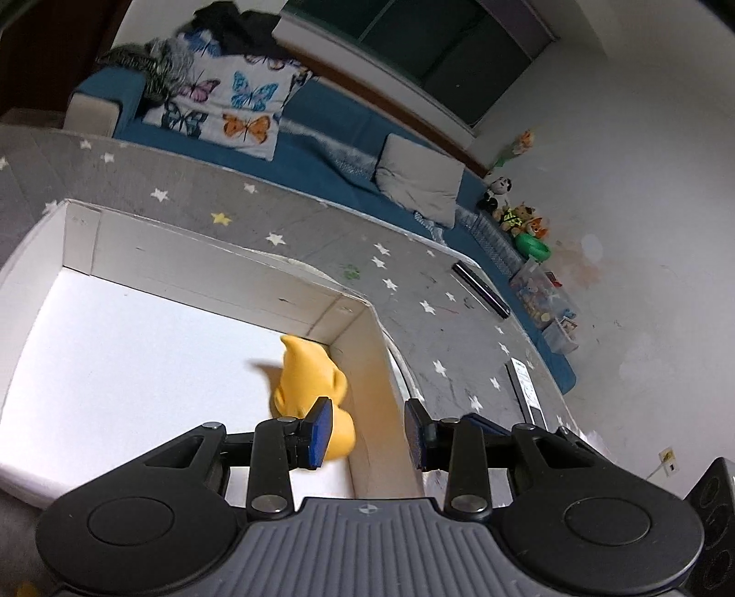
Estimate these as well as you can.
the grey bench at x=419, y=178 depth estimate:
78.0 in.
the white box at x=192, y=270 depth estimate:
9.6 in.
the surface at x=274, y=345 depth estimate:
11.7 in.
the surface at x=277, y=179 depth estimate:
50.6 in.
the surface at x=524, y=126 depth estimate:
94.8 in.
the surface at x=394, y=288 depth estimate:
19.7 in.
